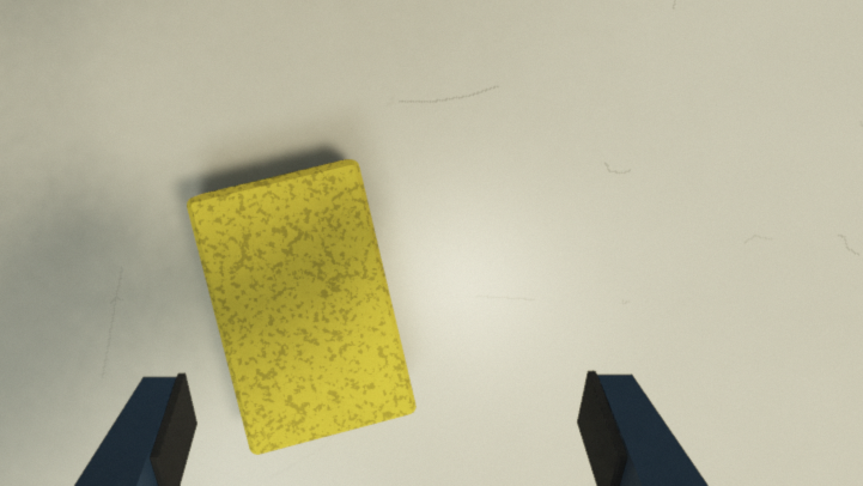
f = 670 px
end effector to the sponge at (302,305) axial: 9.1 centimeters
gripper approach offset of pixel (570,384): 10.6 centimeters
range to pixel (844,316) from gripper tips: 25.3 centimeters
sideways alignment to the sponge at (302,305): 2.7 centimeters left
